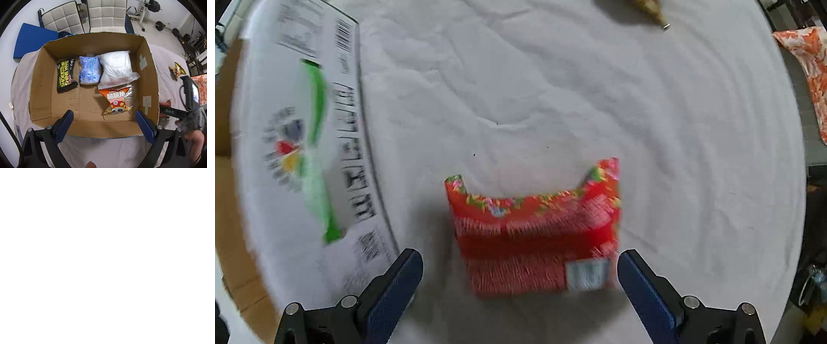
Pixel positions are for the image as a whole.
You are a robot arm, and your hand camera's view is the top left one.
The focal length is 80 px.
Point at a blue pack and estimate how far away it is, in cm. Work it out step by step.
Pixel: (89, 71)
Edges: (90, 56), (90, 85)
Size in pixels = 85 - 56 = 29 px
True size ~ 8.8 cm
Distance = focal length * true size / size in pixels = 80 * 8.8 / 29 = 24.3 cm
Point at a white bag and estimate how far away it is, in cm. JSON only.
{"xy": [116, 67], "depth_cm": 20.6}
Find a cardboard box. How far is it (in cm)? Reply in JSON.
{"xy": [42, 80], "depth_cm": 20.9}
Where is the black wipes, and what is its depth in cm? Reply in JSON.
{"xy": [66, 74], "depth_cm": 24.2}
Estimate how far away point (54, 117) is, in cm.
23.7
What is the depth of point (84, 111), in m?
0.244
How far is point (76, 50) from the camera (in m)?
0.246
